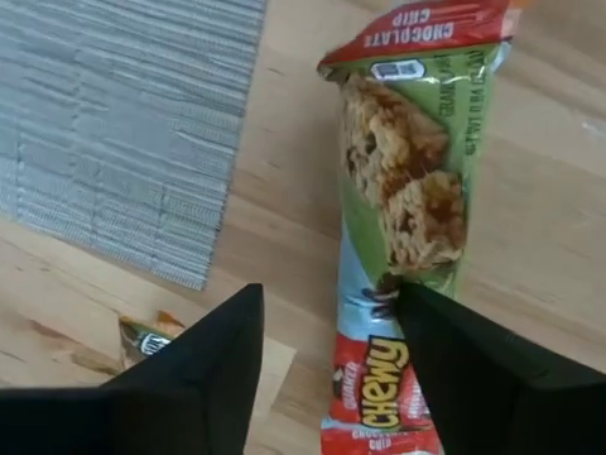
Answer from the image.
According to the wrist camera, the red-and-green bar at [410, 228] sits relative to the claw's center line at 23 millimetres up.
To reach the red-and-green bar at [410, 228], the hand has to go right.
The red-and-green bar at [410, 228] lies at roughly 93 millimetres from the camera.
